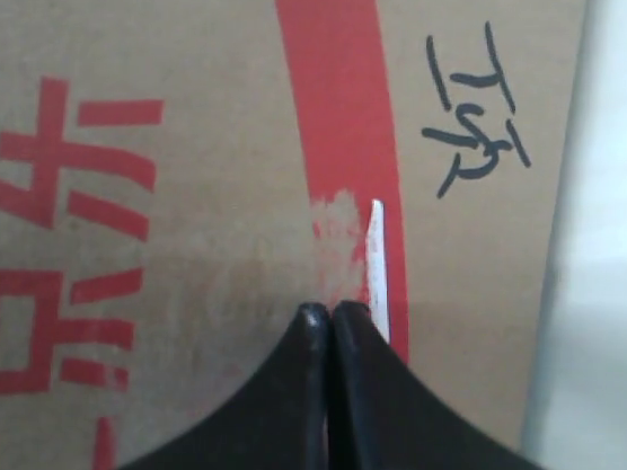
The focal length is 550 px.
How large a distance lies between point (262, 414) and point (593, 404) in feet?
0.438

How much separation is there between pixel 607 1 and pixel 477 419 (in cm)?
13.4

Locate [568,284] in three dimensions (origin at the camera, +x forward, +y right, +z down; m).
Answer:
(0.176, 0.080, 0.016)

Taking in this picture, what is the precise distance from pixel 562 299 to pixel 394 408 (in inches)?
4.83

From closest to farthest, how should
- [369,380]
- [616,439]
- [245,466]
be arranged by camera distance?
[245,466] < [369,380] < [616,439]

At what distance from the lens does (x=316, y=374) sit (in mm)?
85

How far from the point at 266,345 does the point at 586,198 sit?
4.32 inches

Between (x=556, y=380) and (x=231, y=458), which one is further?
(x=556, y=380)

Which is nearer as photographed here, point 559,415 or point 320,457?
point 320,457

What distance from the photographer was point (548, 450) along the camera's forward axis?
0.584 ft

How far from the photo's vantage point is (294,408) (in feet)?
0.244

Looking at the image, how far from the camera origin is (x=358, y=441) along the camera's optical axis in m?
0.067

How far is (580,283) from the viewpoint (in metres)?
0.173

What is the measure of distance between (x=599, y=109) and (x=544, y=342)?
0.075 metres

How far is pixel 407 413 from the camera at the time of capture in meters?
0.075

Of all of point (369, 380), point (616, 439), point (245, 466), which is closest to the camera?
point (245, 466)

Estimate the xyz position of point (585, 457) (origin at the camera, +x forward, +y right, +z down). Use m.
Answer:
(0.169, 0.081, 0.066)

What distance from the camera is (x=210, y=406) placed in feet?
0.437

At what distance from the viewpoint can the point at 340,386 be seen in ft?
0.303

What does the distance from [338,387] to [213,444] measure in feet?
0.107

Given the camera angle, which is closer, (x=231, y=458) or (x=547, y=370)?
(x=231, y=458)

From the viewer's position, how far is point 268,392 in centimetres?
7.9

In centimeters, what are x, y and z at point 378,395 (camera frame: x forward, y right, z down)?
(7.9, 0.9, 2.3)
